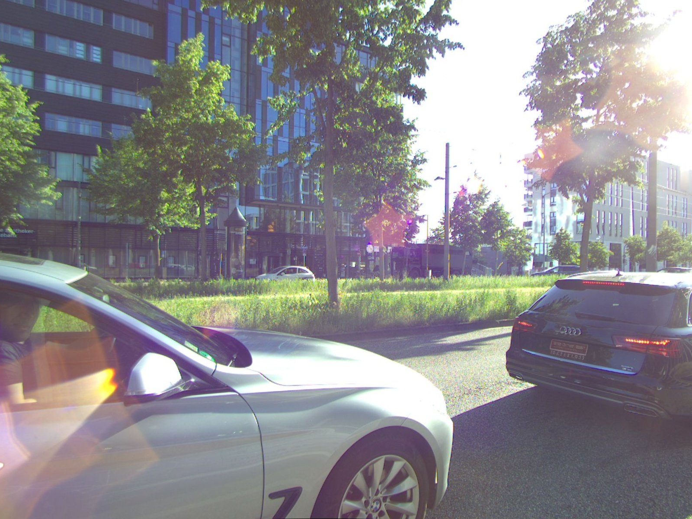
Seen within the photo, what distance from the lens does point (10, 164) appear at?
25.9 m

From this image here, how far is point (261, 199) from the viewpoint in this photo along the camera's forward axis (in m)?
45.6

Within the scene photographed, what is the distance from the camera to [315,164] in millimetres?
8865

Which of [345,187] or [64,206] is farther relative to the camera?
[64,206]

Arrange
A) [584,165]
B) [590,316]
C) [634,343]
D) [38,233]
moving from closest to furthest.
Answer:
[634,343]
[590,316]
[584,165]
[38,233]

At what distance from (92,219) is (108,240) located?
7.23ft

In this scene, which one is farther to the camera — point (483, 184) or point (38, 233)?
point (483, 184)

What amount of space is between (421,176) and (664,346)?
68.9 feet

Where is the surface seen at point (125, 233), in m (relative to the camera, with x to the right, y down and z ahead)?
(-20.97, -2.35, 39.49)

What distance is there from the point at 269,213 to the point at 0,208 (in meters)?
30.5

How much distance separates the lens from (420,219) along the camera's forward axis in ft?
127

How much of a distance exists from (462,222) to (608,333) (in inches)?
1587

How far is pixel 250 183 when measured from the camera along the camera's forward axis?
68.7ft

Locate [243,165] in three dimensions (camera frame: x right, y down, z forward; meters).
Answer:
(-4.64, -4.04, 18.96)

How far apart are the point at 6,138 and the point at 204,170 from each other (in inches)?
519

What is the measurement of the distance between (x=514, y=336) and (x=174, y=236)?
137 feet

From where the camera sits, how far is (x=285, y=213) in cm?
4899

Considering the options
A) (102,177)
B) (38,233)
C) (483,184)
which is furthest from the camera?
(483,184)

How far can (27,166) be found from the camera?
2305cm

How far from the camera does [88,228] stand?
124 feet

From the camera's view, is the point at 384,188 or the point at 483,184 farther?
the point at 483,184

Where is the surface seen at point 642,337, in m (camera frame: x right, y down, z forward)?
(2.58, 0.66, 3.85)

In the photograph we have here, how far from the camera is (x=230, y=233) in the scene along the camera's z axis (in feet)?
94.7
